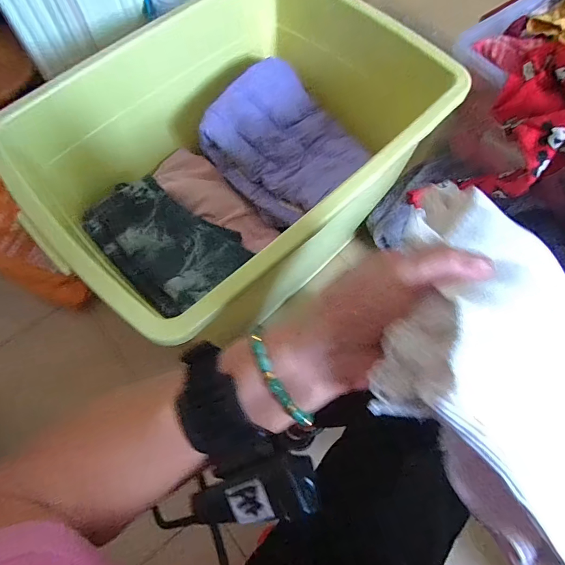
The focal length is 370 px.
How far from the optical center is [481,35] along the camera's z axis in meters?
0.644

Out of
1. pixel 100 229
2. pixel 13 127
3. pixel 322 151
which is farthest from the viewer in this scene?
pixel 322 151

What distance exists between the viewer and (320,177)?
0.642m

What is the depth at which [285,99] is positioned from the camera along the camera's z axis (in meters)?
0.698

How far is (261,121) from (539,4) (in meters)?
0.514

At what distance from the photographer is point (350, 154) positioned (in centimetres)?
65.7

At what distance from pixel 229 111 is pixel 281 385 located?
583mm

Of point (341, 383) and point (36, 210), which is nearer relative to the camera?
point (341, 383)

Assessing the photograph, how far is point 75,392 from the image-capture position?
4.647 ft

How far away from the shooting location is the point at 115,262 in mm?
608

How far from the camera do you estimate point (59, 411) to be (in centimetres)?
137.8

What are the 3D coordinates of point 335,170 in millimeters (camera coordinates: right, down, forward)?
(92, -192, 645)

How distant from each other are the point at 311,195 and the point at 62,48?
516mm

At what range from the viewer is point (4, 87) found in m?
0.731

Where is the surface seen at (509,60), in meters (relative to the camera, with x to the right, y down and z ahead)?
(0.365, -0.357, 0.613)

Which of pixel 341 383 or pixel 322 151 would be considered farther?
pixel 322 151

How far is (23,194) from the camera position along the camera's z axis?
45.5 cm

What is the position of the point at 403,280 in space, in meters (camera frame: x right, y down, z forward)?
(0.063, -0.001, 0.198)

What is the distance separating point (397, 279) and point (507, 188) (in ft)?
1.839

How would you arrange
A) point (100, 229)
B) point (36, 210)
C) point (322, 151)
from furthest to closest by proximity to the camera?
point (322, 151) → point (100, 229) → point (36, 210)

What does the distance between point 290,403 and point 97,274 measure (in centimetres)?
31.0

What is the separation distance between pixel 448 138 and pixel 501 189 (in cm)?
14.6
